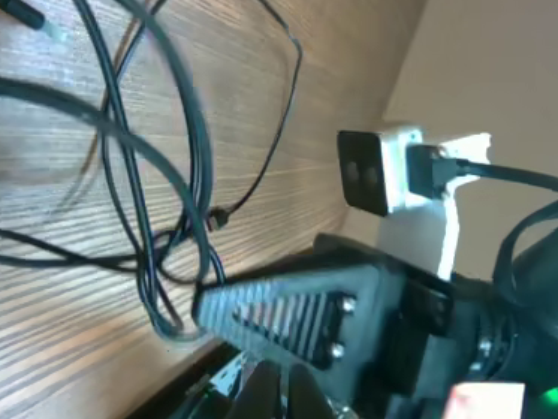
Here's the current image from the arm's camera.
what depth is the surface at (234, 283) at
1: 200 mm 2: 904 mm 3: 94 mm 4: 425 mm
1

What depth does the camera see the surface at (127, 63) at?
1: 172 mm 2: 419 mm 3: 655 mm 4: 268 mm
4

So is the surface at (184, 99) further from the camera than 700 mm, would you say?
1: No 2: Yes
1

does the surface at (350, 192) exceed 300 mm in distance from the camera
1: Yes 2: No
2

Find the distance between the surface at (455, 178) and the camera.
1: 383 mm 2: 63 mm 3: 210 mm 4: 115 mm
3

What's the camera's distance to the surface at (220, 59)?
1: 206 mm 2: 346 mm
2

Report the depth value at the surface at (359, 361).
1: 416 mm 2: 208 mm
2

